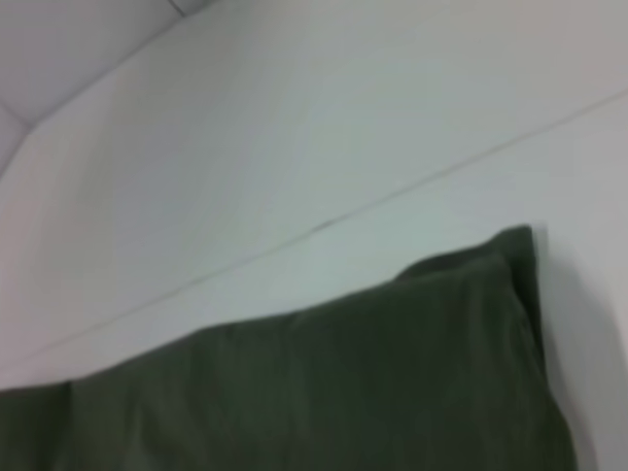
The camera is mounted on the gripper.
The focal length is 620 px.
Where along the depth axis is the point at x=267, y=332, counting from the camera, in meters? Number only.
0.365
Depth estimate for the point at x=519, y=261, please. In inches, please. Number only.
11.3
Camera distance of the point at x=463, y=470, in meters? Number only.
0.238
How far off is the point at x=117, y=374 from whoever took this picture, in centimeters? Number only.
43.7
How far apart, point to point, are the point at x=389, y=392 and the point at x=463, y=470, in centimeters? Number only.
5.4
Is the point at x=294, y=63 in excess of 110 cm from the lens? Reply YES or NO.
NO.
